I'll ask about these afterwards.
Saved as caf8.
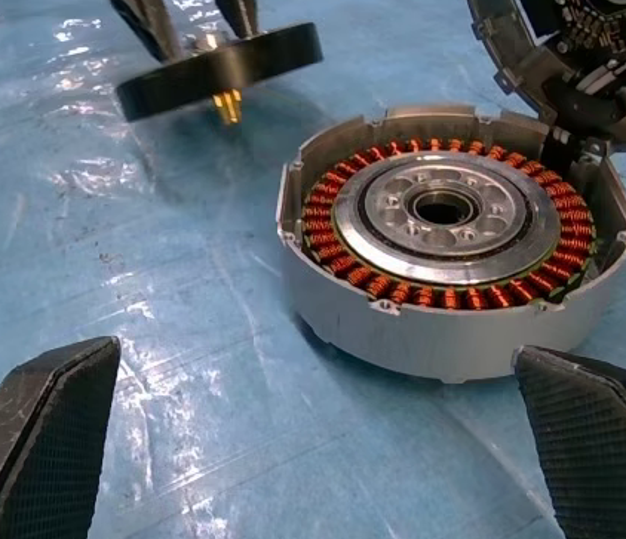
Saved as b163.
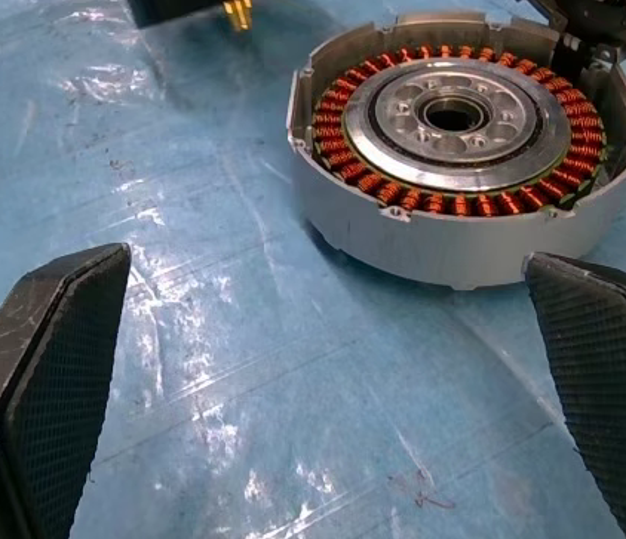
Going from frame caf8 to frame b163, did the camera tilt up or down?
down

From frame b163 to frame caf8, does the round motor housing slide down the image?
yes

